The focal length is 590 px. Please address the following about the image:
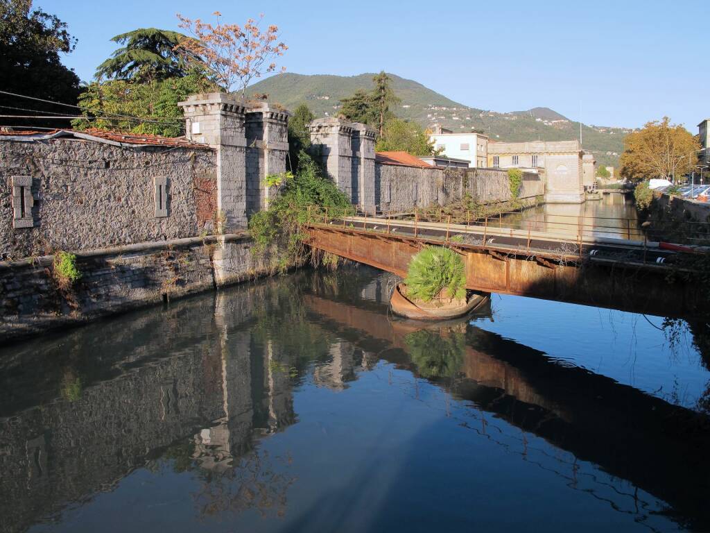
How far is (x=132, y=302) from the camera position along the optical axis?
17891 millimetres

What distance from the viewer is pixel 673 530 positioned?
24.3ft

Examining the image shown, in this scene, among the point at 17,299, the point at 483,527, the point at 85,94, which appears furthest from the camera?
the point at 85,94

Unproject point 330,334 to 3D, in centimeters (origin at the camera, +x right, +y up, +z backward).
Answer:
(-68, -188, -1628)

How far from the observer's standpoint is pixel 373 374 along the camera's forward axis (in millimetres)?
13188

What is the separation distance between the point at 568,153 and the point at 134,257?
6981 cm

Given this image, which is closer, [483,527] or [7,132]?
[483,527]

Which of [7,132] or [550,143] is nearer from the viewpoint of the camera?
[7,132]

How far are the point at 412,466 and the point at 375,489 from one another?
886mm

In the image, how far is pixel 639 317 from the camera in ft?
59.1

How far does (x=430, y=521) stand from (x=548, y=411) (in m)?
4.46

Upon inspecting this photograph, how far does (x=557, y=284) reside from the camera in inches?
520

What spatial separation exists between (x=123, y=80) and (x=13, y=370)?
30.5 metres

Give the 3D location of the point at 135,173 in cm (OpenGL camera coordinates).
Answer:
(-696, 296, -1873)

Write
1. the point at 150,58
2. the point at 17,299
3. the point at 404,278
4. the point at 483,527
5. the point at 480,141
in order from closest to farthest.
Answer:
1. the point at 483,527
2. the point at 17,299
3. the point at 404,278
4. the point at 150,58
5. the point at 480,141

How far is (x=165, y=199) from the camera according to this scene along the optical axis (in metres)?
19.8

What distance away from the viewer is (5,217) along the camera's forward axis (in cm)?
1488

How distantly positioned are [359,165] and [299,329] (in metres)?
16.1

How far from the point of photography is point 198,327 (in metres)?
16.5

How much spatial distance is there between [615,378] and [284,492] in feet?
25.5

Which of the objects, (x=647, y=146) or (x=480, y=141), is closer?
(x=647, y=146)

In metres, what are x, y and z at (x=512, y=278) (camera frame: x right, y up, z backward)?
(3.84, -0.30, -14.43)

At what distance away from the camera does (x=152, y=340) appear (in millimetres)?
15188
